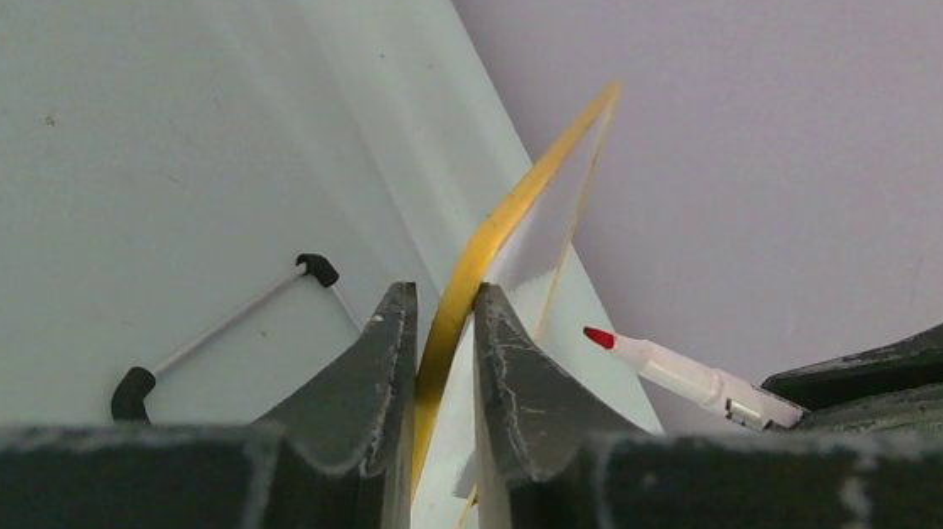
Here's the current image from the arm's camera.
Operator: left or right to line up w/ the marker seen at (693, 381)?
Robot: Right.
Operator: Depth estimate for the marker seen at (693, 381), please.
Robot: 17 cm.
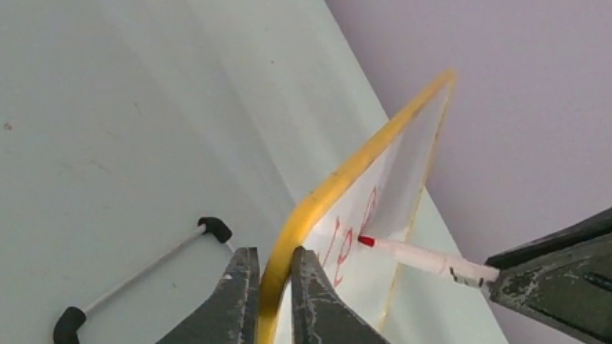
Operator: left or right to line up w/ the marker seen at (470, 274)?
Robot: Right.
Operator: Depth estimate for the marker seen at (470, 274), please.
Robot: 23 cm.
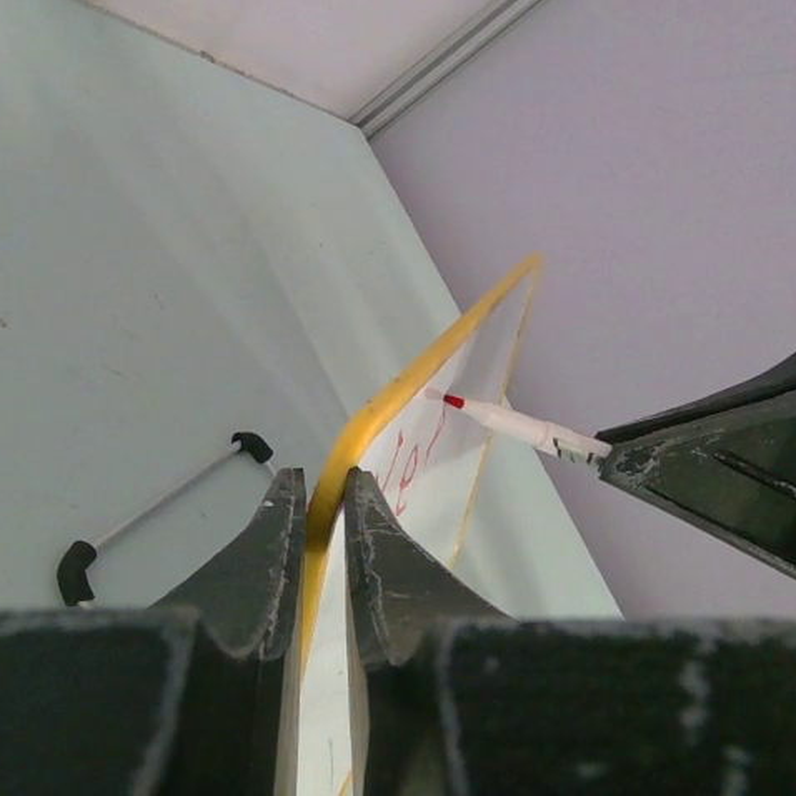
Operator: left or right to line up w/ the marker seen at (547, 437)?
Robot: Right.
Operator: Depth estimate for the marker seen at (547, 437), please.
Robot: 24 cm.
